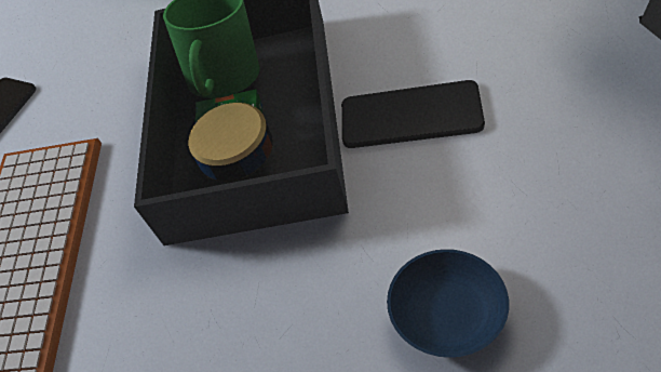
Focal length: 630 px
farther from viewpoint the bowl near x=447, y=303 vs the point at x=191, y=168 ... the point at x=191, y=168
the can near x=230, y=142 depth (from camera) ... 64.5 centimetres
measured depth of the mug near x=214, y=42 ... 68.7 centimetres
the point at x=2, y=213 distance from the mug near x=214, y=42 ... 31.6 centimetres
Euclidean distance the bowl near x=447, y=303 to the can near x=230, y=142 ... 26.5 centimetres
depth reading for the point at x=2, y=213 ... 71.2 centimetres
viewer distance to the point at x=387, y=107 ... 71.1 centimetres
